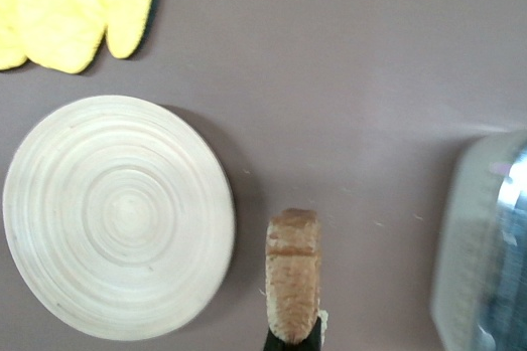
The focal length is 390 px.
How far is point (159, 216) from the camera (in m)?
0.50
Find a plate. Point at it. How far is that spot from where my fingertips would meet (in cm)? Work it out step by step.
Where the fingertips would meet: at (295, 337), depth ≈ 16.4 cm
Plate: at (120, 218), depth ≈ 50.6 cm
Ahead = object depth - fingertip depth = 50.6 - 16.4 = 34.2 cm
Right of the fingertips ≈ -25.0 cm
Down from the fingertips ≈ -3.0 cm
Straight-line distance = √(ahead² + right² + down²) = √(34.2² + (-25.0)² + (-3.0)²) = 42.5 cm
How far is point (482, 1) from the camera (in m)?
0.44
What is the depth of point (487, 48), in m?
0.44
